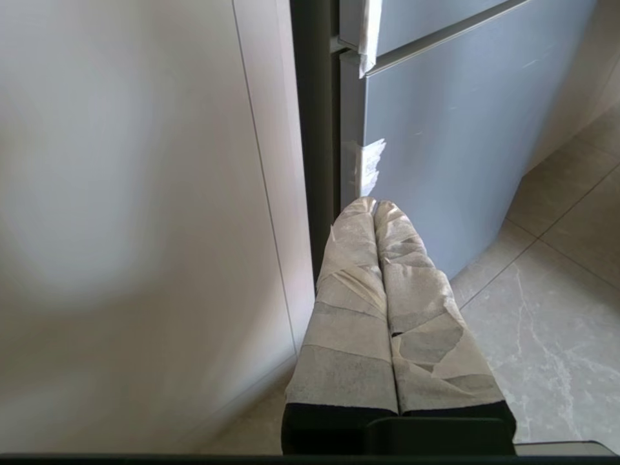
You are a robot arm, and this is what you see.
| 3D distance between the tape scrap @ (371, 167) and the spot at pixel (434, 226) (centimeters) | 33.6 |
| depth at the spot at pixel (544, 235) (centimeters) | 135.2 |
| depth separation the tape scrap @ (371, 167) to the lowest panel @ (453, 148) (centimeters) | 13.2 |
